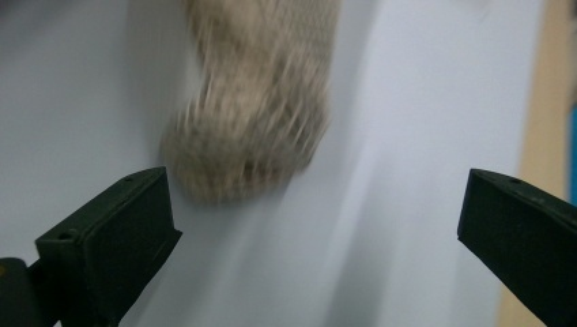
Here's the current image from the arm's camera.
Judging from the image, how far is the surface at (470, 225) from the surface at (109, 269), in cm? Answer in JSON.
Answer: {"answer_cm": 10}
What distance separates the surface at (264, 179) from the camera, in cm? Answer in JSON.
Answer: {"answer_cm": 14}
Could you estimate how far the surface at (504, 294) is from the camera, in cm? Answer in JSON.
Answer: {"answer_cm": 13}
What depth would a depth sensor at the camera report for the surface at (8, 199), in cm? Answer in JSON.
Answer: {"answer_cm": 14}
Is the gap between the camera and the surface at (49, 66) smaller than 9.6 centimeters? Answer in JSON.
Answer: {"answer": false}
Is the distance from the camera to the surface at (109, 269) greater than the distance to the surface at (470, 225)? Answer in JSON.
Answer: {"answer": false}
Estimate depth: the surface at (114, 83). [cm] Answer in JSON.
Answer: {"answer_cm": 17}
